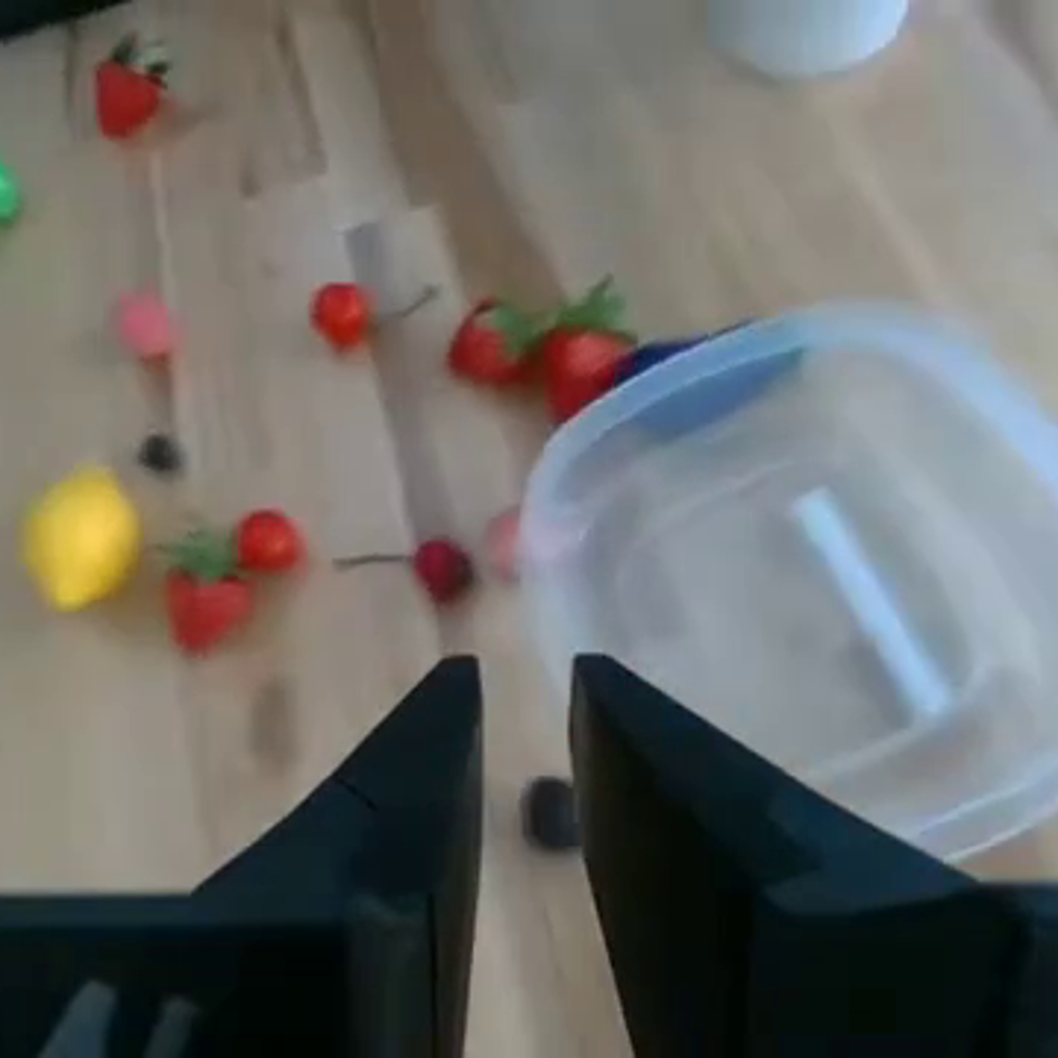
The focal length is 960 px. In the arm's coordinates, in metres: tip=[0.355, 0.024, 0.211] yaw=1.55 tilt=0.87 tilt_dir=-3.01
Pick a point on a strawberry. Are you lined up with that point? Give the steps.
Strawberry: at (207, 592)
Where the gripper would land if lowered vertically: (604, 920)
Offset right in the picture: about -0.132 m
Offset up in the picture: about 0.109 m
Picture right, in the arm's axes = (cos(yaw), sin(yaw)) = (cos(1.55), sin(1.55)) = (0.021, 1.000)
Picture up, in the arm's axes = (-sin(yaw), cos(yaw)) = (-1.000, 0.021)
Move = offset right * picture right + offset up * picture up = -0.132 * (0.021, 1.000) + 0.109 * (-1.000, 0.021) = (-0.112, -0.130) m
Goal = tip + move = (0.355, 0.024) + (-0.112, -0.130) = (0.243, -0.106) m
Length of the move = sqrt((-0.112)^2 + (-0.130)^2) = 0.172 m
Lined up (within 0.02 m)? 0.172 >= 0.02, so no
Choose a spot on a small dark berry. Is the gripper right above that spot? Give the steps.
Small dark berry: at (553, 833)
Where the gripper would land if lowered vertically: (604, 920)
Offset right in the picture: about -0.014 m
Offset up in the picture: about 0.025 m
Picture right, in the arm's axes = (cos(yaw), sin(yaw)) = (cos(1.55), sin(1.55)) = (0.021, 1.000)
Picture up, in the arm's axes = (-sin(yaw), cos(yaw)) = (-1.000, 0.021)
Move = offset right * picture right + offset up * picture up = -0.014 * (0.021, 1.000) + 0.025 * (-1.000, 0.021) = (-0.025, -0.013) m
Goal = tip + move = (0.355, 0.024) + (-0.025, -0.013) = (0.330, 0.011) m
Length of the move = sqrt((-0.025)^2 + (-0.013)^2) = 0.028 m
Lined up (within 0.02 m)? 0.028 >= 0.02, so no
